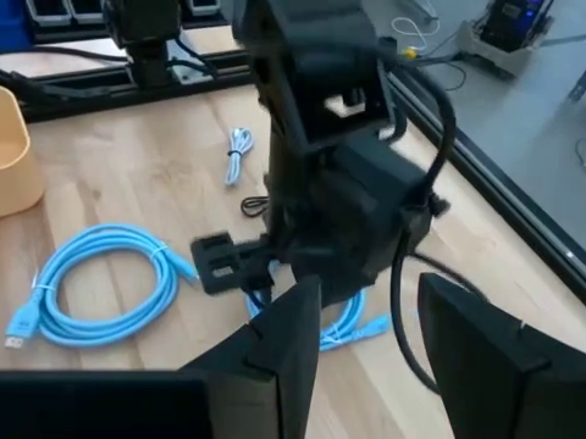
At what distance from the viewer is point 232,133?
57.2 cm

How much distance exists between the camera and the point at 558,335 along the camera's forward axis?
1.411ft

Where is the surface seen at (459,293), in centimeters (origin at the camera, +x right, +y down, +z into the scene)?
(3.8, 1.7, 8.6)

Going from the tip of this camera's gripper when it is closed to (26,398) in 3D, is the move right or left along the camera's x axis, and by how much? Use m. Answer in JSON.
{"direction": "left", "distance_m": 0.045}

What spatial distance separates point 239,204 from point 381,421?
296 millimetres

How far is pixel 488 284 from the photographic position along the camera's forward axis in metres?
0.47

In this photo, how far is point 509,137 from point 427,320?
2330mm

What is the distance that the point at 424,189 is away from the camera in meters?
0.22

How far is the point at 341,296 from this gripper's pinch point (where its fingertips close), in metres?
0.20

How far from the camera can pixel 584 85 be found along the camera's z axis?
7.623 ft

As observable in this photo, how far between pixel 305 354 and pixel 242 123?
0.56m

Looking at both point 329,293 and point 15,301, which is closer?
point 329,293

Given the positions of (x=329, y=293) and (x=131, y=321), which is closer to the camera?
(x=329, y=293)

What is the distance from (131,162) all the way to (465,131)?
1.95m

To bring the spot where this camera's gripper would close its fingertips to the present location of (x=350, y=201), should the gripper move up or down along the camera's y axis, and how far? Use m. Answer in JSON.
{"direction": "up", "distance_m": 0.029}

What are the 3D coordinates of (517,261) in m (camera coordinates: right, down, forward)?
(0.295, 0.055, 0.491)

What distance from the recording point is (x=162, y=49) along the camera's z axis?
57.3 cm

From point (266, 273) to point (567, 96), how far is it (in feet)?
9.27

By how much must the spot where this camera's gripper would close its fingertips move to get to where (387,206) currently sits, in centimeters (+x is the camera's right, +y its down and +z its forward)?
(3.2, -2.6, 11.0)

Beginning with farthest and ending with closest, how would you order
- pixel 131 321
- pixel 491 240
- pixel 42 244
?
pixel 491 240 → pixel 42 244 → pixel 131 321

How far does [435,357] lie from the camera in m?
0.09

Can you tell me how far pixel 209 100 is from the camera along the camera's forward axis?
627 millimetres

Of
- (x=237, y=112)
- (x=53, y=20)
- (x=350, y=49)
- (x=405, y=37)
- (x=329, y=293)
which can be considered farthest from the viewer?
(x=405, y=37)

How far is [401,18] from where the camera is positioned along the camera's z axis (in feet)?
8.96

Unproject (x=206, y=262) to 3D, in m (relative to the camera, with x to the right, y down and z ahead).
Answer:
(-0.066, 0.034, 0.314)

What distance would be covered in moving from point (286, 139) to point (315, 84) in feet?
0.12
